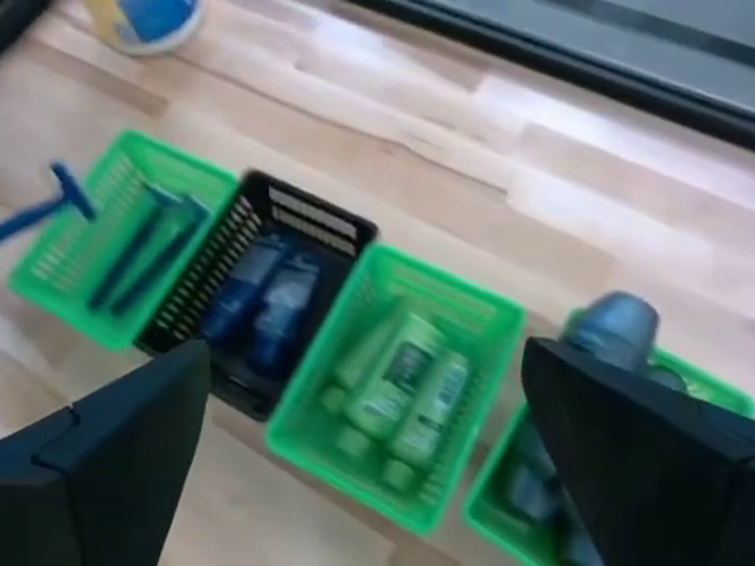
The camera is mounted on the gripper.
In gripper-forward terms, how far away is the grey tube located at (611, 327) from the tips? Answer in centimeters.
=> Approximately 15.8cm.
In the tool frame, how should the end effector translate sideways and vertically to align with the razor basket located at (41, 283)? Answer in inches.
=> 9.0in to the left, then 3.2in down.
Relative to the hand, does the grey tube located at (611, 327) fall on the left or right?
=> Right.
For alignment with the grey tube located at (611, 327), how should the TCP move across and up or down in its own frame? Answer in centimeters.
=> 14.4cm to the right, then 6.6cm down.
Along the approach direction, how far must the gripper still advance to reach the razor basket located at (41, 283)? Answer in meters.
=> Approximately 0.262m.
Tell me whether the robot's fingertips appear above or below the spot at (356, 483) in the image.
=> Above.
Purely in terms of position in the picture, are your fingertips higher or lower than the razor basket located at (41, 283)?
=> Lower.
